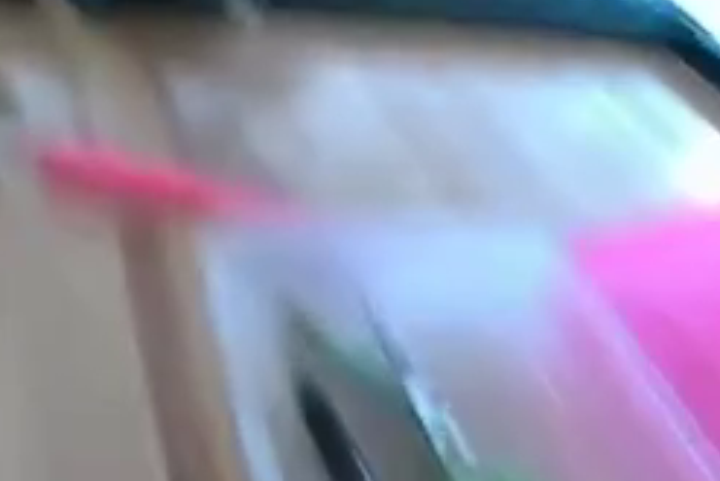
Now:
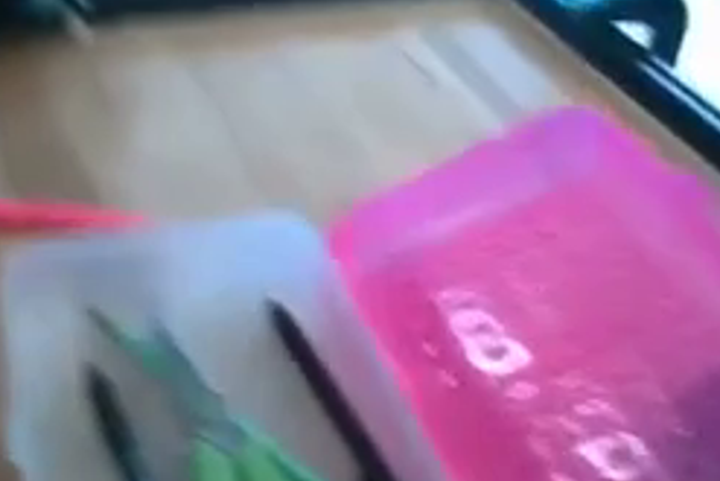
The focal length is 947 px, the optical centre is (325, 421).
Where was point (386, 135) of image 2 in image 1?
[580, 174]
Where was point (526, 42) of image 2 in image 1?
[707, 106]
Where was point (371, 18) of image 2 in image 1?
[544, 59]
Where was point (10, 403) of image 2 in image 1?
[196, 400]
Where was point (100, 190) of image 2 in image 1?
[276, 180]
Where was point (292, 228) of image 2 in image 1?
[534, 246]
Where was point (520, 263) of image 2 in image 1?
out of view
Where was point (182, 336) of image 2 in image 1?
[397, 351]
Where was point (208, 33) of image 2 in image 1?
[377, 45]
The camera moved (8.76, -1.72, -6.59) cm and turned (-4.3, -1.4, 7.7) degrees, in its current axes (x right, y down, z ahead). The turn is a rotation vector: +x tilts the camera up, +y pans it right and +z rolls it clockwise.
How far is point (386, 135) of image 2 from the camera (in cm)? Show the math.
Same point in image 1: (580, 174)
Lens distortion: small
With the camera's turn undone = (580, 174) rotated by (4.3, 1.4, -7.7) degrees = (570, 60)
Parallax in x = 570 − 386 = 184 px
Pixels from centre = 570 − 325 = 245 px
Depth = (focal length × move right − pixels from centre × move ahead) / parallax = (947 × 8.76 − 245 × (-6.59)) / 184 = (8295.72 − (-1614.55)) / 184 = 9910.27 / 184 = 53.9 cm
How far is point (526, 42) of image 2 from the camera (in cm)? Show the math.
Same point in image 1: (707, 106)
Lens distortion: small
With the camera's turn undone = (707, 106) rotated by (4.3, 1.4, -7.7) degrees = (694, -31)
Parallax in x = 694 − 526 = 168 px
Pixels from centre = 694 − 325 = 369 px
Depth = (focal length × move right − pixels from centre × move ahead) / parallax = (947 × 8.76 − 369 × (-6.59)) / 168 = (8295.72 − (-2431.71)) / 168 = 10727.43 / 168 = 63.9 cm
